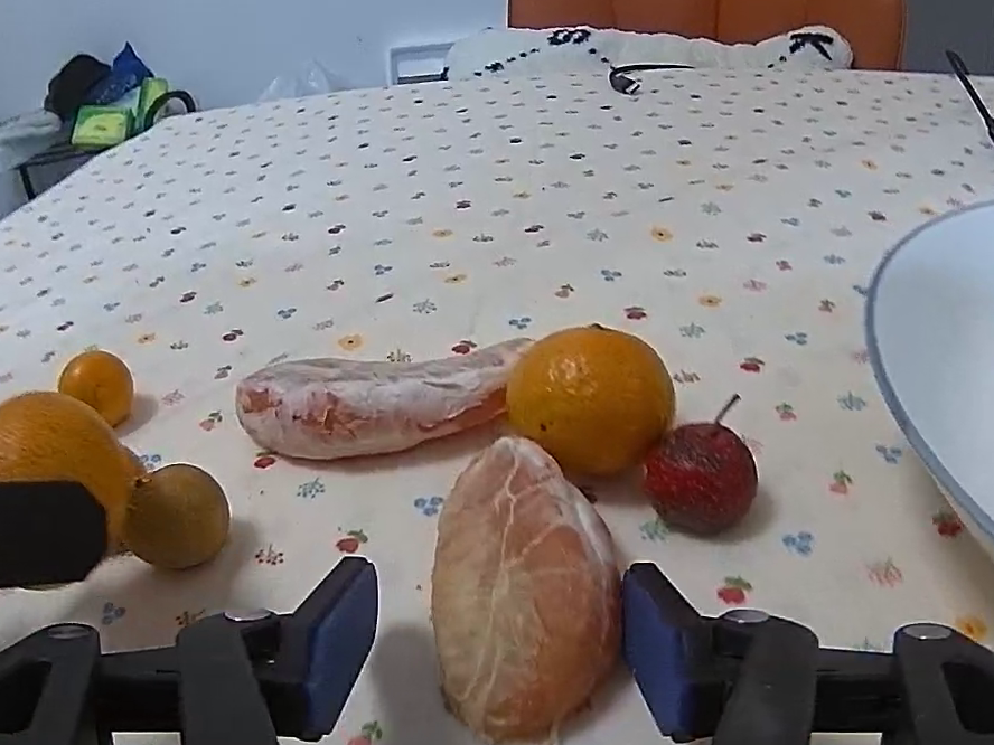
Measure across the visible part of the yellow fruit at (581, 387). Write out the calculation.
True size: about 3.6 cm
Endpoints: (533, 346), (652, 447)
Size in pixels = sqrt((652 - 533)^2 + (447 - 346)^2) = 156 px
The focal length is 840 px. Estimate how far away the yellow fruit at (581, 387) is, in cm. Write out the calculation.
Depth = focal length * true size / size in pixels = 840 * 3.6 / 156 = 19.4 cm
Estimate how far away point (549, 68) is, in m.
0.88
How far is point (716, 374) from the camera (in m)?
0.24
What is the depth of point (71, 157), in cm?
176.9
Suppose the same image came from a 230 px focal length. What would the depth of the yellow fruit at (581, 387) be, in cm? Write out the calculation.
Depth = focal length * true size / size in pixels = 230 * 3.6 / 156 = 5.3 cm
